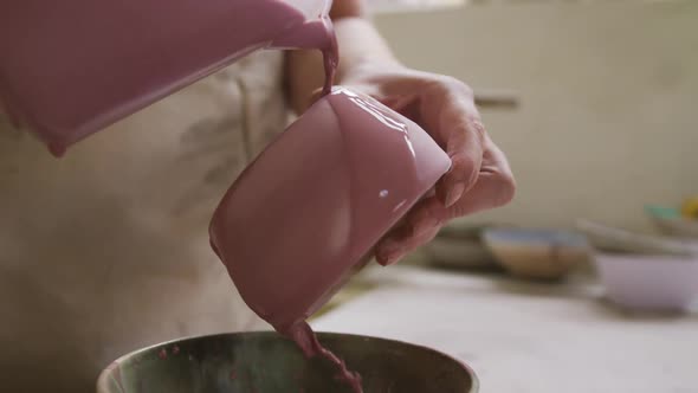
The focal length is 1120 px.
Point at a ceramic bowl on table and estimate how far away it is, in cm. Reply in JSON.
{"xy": [537, 251], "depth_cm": 143.8}
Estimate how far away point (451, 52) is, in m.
1.749
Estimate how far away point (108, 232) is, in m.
0.776
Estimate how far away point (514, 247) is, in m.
1.458
